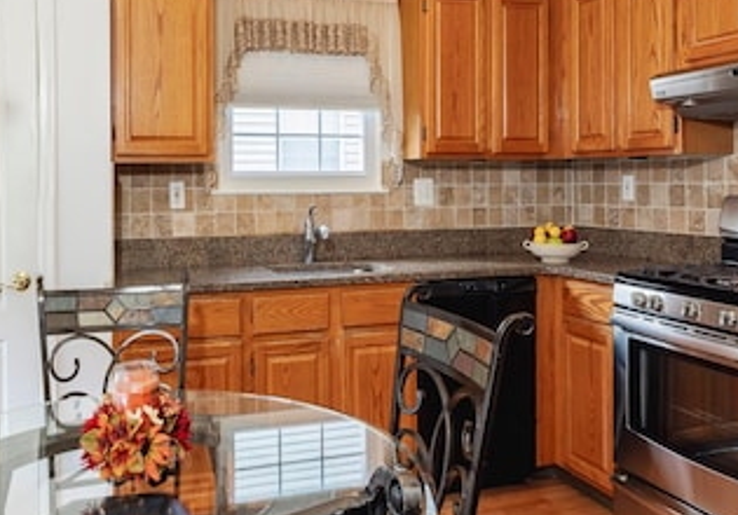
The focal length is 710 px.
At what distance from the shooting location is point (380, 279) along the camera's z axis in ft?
9.89

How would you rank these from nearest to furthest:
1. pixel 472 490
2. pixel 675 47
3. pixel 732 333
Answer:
1. pixel 472 490
2. pixel 732 333
3. pixel 675 47

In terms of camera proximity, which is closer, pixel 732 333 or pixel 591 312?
pixel 732 333

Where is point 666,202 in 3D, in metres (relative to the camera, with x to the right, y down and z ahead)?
(1.36, -0.28, 3.53)

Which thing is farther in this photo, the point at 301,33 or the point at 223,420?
the point at 301,33

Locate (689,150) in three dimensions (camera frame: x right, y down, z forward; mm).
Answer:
(1302, -457, 3111)

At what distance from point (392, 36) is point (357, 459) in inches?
95.4

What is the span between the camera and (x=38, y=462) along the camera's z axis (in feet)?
5.37

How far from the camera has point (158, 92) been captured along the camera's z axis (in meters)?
2.78

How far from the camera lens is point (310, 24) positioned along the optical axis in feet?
11.0

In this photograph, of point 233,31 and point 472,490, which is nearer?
point 472,490

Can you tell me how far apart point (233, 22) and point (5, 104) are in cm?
117

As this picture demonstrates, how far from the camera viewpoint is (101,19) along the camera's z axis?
8.37ft

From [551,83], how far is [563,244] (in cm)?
82

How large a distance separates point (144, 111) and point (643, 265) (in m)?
2.28

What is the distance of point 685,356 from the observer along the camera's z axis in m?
2.61

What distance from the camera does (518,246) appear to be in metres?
4.00

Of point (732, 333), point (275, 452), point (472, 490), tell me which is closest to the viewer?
point (472, 490)

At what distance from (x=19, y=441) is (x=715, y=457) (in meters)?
2.15

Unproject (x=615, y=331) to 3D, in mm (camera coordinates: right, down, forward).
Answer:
(904, 263, 2869)

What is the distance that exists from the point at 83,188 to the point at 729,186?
2.68m

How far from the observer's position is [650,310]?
269cm

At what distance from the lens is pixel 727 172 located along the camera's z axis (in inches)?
127
